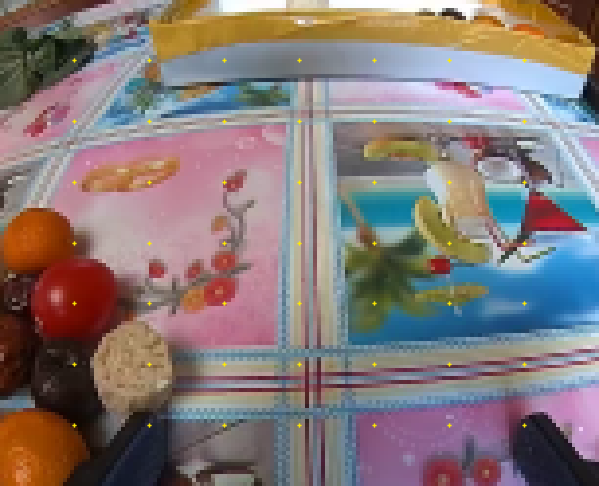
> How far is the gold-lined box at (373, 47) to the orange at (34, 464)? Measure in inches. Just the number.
9.9
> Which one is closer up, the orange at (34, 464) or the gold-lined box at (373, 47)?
orange
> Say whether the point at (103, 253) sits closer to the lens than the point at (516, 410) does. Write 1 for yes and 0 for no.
0
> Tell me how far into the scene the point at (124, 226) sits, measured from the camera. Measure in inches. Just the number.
6.8
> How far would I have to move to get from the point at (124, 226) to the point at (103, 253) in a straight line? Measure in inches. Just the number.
0.6
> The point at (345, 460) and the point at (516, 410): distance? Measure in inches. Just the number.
2.1
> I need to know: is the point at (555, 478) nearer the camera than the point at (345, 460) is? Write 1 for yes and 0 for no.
1
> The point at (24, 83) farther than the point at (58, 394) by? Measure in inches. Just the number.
8.1
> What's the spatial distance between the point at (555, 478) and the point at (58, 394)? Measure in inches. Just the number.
5.2
